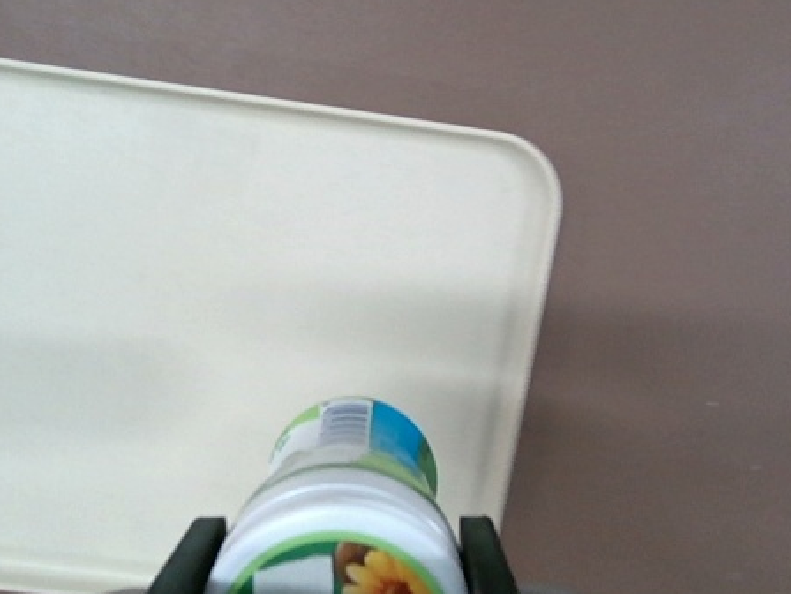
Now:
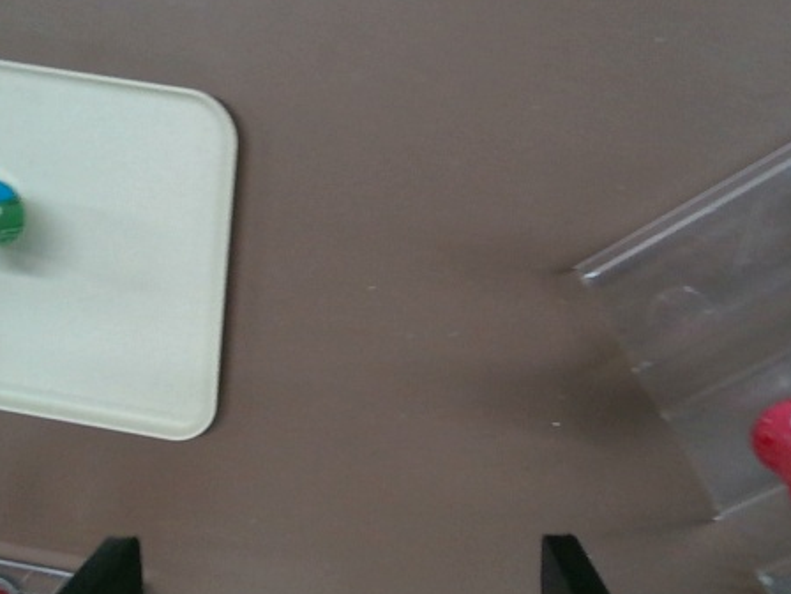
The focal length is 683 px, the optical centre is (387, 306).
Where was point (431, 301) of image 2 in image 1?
[784, 418]
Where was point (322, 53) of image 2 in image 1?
[671, 85]
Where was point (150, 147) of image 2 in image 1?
[415, 214]
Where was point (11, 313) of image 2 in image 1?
[173, 459]
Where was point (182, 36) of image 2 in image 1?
[476, 58]
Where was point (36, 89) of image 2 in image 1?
[248, 131]
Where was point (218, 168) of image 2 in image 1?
[511, 244]
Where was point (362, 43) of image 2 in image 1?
[728, 72]
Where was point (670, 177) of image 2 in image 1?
out of view
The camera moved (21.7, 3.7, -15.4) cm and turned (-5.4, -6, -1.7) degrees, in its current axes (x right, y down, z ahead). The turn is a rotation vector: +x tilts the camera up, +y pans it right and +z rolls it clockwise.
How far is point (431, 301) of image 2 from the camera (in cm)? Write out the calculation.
In image 1: (784, 418)
Lens distortion: small
Corrected for the turn = (784, 418) rotated by (5.4, 6, 1.7) degrees = (878, 372)
Disparity in x = 878 - 431 = 447 px
Pixels from centre = 878 - 387 = 491 px
Depth = (focal length * move right - pixels from centre * move ahead) / disparity = (683 * 21.7 - 491 * (-15.4)) / 447 = (14821.1 - (-7561.4)) / 447 = 22382.5 / 447 = 50.1 cm
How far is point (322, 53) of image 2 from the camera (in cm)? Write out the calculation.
In image 1: (671, 85)
Lens distortion: small
Corrected for the turn = (671, 85) rotated by (5.4, 6, 1.7) degrees = (780, 8)
Disparity in x = 780 - 322 = 458 px
Pixels from centre = 780 - 387 = 393 px
Depth = (focal length * move right - pixels from centre * move ahead) / disparity = (683 * 21.7 - 393 * (-15.4)) / 458 = (14821.1 - (-6052.2)) / 458 = 20873.3 / 458 = 45.6 cm
